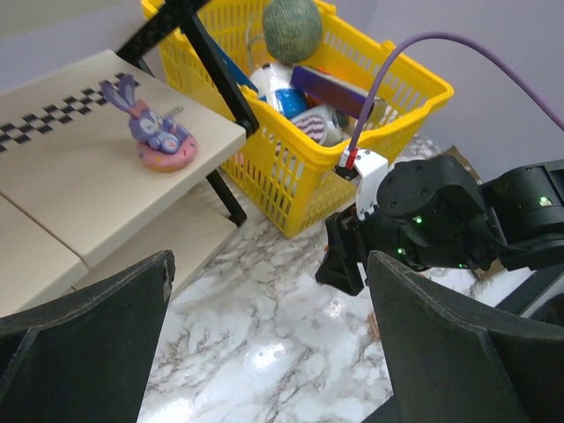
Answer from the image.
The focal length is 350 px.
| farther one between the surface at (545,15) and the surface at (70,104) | surface at (545,15) |
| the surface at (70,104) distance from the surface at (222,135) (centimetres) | 18.4 |
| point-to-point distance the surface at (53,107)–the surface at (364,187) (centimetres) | 36.9 |
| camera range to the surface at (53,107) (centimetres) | 39.6 |
